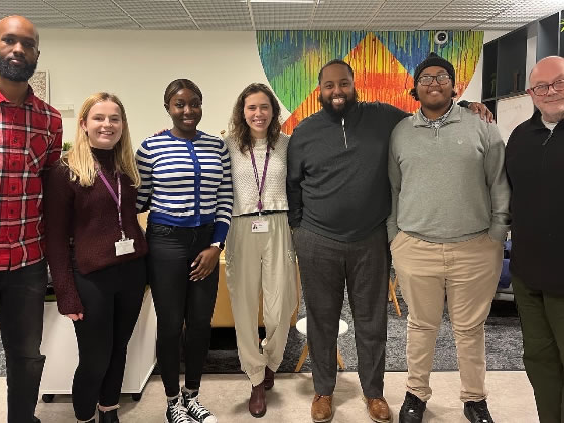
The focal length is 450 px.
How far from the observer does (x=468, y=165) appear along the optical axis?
1996mm

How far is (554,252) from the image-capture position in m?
1.68

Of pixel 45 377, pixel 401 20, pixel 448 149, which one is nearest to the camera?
pixel 448 149

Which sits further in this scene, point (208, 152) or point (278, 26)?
point (278, 26)

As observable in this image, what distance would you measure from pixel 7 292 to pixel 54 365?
34.3 inches

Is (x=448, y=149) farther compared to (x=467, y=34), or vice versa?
(x=467, y=34)

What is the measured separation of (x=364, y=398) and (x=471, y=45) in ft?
16.8

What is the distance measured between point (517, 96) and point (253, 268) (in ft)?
14.1

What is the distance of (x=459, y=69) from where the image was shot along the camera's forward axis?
19.5 feet

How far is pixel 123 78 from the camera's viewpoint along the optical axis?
18.9 ft

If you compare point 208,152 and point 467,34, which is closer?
point 208,152

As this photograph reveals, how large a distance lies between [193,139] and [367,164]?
84 cm

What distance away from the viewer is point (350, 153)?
85.8 inches

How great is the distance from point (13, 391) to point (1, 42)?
1387 millimetres

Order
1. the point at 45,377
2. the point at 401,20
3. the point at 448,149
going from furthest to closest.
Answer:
the point at 401,20 → the point at 45,377 → the point at 448,149

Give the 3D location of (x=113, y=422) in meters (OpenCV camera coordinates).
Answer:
(-0.81, 1.01, 2.15)

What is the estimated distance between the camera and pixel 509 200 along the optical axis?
1990 mm

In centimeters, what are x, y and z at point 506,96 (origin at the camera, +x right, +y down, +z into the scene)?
(266, -137, 531)

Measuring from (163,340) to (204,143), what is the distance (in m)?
0.96

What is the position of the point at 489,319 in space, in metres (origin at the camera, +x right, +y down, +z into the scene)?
(1.75, 0.91, 3.76)

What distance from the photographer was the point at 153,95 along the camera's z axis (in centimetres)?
580

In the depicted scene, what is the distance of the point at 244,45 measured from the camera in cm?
575

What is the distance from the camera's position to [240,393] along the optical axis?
260 centimetres
